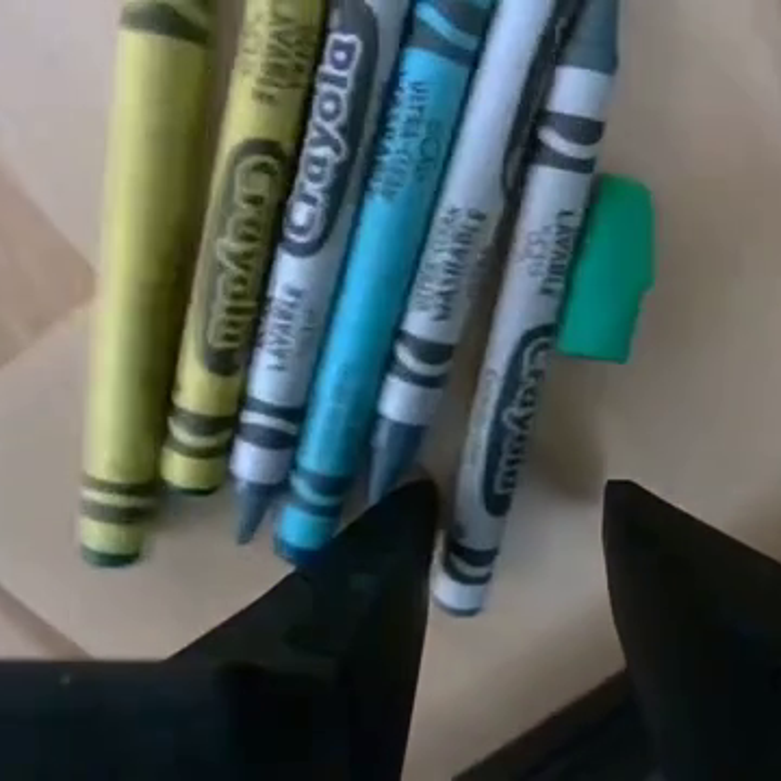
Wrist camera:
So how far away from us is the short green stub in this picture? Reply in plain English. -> Roughly 9.8 cm from the viewpoint.
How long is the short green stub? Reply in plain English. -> Probably 2.5 cm.
